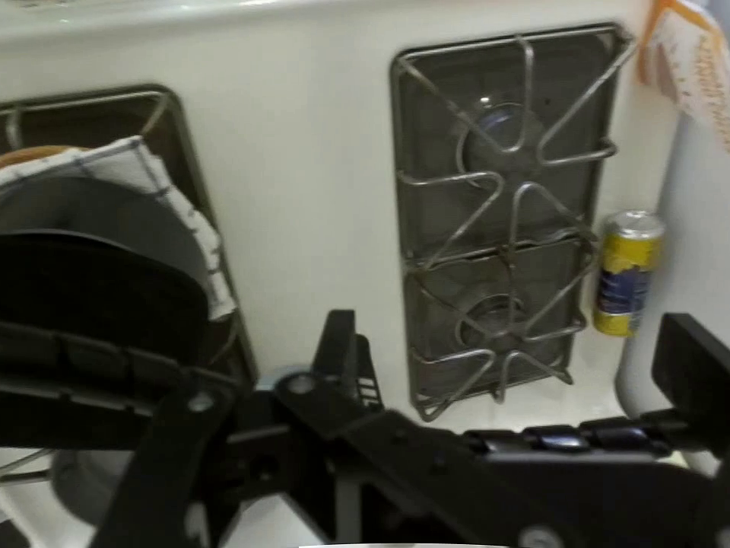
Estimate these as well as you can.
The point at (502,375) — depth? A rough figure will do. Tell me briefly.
About 686 millimetres.
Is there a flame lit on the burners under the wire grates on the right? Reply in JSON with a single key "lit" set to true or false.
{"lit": false}
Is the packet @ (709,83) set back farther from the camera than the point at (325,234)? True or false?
False.
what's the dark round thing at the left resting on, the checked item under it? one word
cloth
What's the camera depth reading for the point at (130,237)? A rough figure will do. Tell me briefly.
It's about 354 millimetres away.
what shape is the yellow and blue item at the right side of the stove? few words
a cylinder
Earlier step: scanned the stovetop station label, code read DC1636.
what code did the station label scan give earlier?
DC1636
